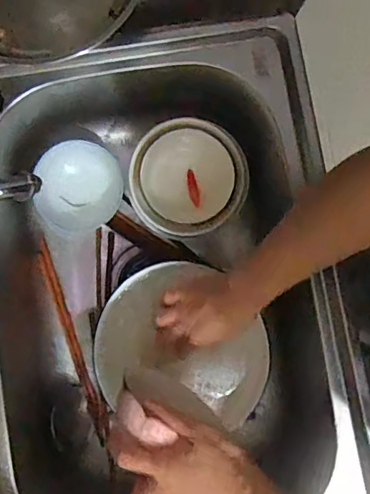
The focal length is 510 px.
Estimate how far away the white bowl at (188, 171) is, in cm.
62.6
